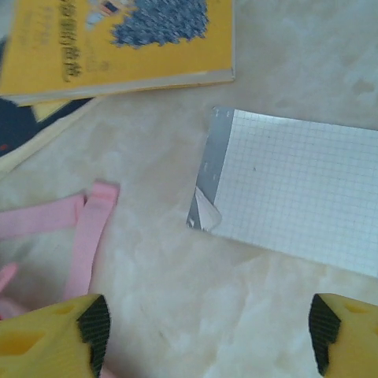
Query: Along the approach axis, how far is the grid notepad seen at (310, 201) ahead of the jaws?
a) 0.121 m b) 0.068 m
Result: a
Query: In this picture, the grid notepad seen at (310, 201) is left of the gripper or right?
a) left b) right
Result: b
